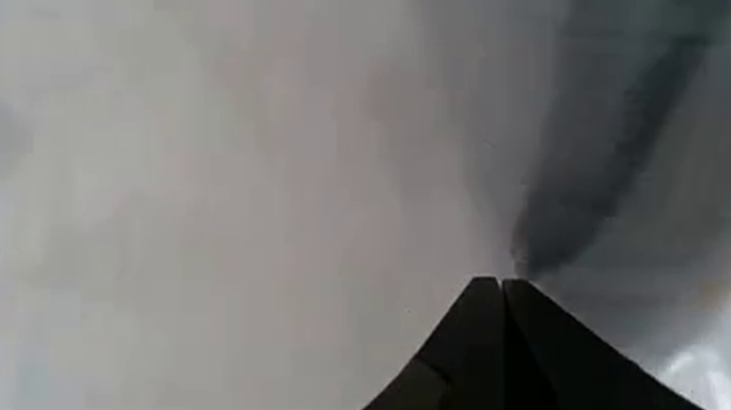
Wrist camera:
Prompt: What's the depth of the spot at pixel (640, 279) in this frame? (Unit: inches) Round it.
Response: 6 in

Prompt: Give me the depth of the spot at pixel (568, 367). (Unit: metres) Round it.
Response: 0.07 m

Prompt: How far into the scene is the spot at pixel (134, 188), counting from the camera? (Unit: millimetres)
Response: 189 mm

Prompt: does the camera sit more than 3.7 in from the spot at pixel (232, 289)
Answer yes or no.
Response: Yes

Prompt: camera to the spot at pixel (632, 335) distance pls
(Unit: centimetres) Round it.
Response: 14 cm

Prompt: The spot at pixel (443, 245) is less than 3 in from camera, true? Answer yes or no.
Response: No

